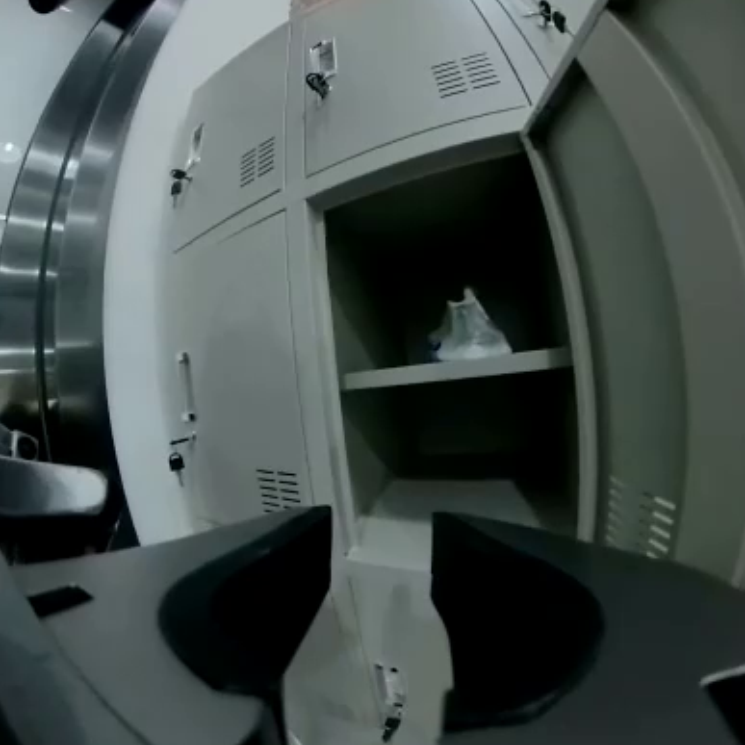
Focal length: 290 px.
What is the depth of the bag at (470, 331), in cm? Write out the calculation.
True size: about 7.9 cm
Edge pixels: (436, 356), (490, 318)
Size in pixels = sqrt((490 - 436)^2 + (356 - 318)^2) = 66 px
Depth = focal length * true size / size in pixels = 290 * 7.9 / 66 = 34.7 cm
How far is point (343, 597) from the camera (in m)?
0.306
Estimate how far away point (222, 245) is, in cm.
36.1
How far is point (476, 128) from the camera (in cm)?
23.2
